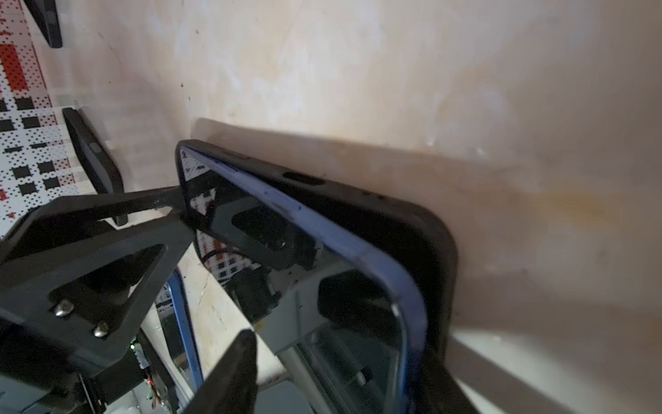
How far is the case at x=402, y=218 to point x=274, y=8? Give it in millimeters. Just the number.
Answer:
75
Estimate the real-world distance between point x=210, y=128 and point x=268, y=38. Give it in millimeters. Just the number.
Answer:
65
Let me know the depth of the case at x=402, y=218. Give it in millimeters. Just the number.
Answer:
80
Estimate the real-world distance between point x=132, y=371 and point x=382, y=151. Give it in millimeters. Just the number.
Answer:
532
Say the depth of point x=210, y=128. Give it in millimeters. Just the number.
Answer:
148
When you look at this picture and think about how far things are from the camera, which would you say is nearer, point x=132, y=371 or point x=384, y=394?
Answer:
point x=384, y=394
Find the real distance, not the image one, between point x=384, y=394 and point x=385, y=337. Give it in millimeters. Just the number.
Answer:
17
